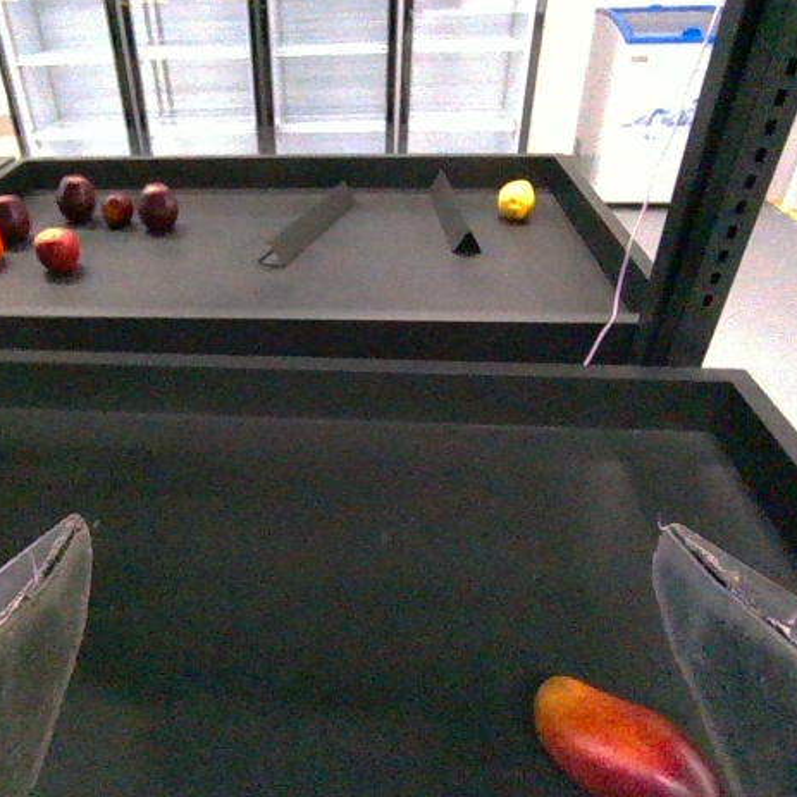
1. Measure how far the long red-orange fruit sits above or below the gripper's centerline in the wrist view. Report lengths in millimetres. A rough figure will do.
I'd say 344 millimeters down.
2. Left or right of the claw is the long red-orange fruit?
Hmm, right.
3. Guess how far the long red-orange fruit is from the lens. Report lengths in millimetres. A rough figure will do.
Looks like 434 millimeters.
